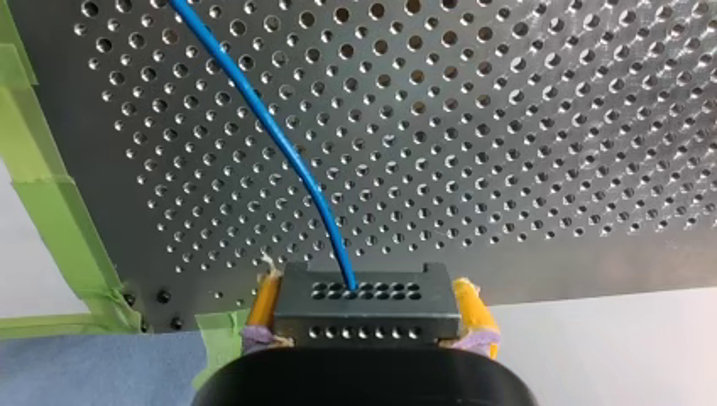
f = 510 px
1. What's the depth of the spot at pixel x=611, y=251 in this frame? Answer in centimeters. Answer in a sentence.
Looking through the camera, the spot at pixel x=611, y=251 is about 38.2 cm away.
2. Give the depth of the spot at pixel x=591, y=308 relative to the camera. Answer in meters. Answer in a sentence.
From the viewpoint of this photo, the spot at pixel x=591, y=308 is 0.416 m away.
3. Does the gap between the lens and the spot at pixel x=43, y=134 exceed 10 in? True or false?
true
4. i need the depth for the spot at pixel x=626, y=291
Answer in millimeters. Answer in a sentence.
The spot at pixel x=626, y=291 is at a depth of 405 mm.
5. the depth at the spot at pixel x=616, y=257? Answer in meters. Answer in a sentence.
Looking through the camera, the spot at pixel x=616, y=257 is about 0.386 m away.
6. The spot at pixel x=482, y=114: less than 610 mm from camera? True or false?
true
